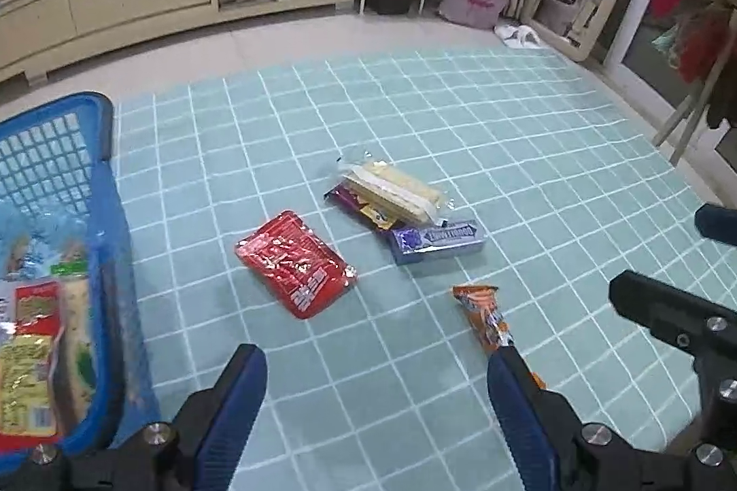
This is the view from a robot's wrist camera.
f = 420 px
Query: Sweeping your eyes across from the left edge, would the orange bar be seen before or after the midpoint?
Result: After
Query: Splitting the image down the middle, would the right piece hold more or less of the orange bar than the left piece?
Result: More
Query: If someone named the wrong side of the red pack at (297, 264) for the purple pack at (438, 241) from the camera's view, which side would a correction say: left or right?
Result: Right
